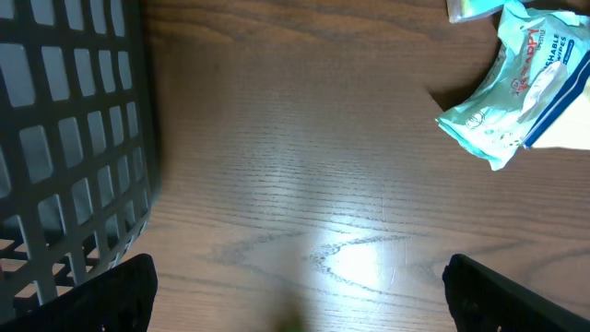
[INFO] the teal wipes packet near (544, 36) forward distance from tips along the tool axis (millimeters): 145
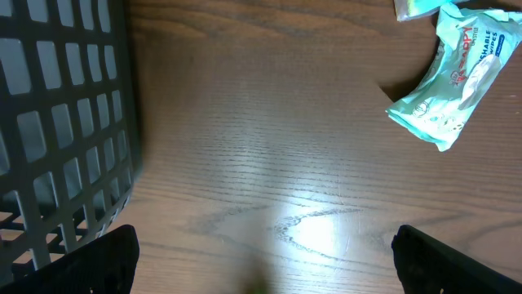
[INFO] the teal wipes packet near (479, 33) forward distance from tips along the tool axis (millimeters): 144
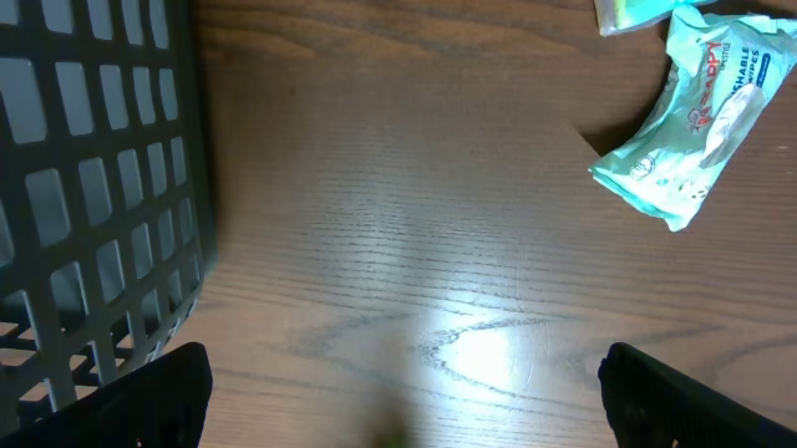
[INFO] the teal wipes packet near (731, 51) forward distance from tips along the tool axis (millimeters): 144
